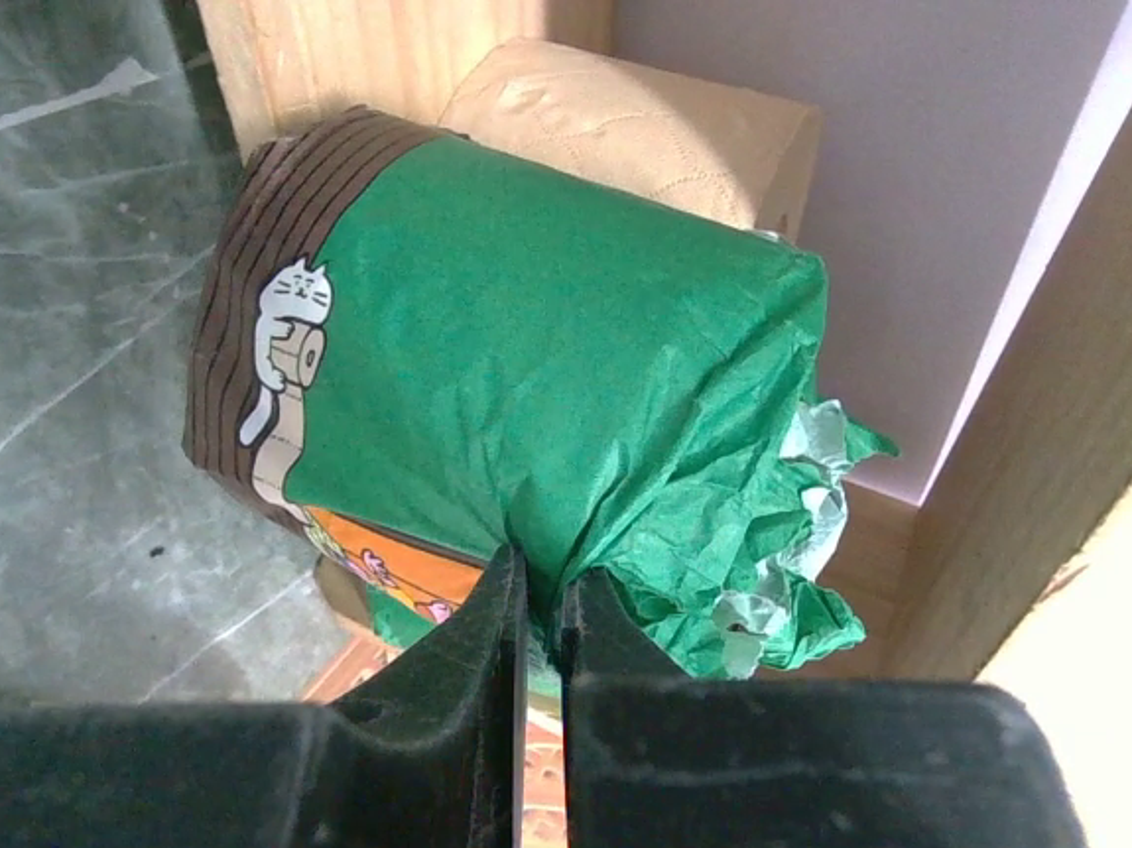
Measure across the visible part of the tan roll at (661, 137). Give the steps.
Real size: about 11.4 cm
Opposite edges: (459, 87), (810, 175)
Size in pixels = sqrt((810 - 459)^2 + (175 - 87)^2) = 362 px
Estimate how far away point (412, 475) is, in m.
0.147
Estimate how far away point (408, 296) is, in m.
0.146
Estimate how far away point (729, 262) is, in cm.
13.6
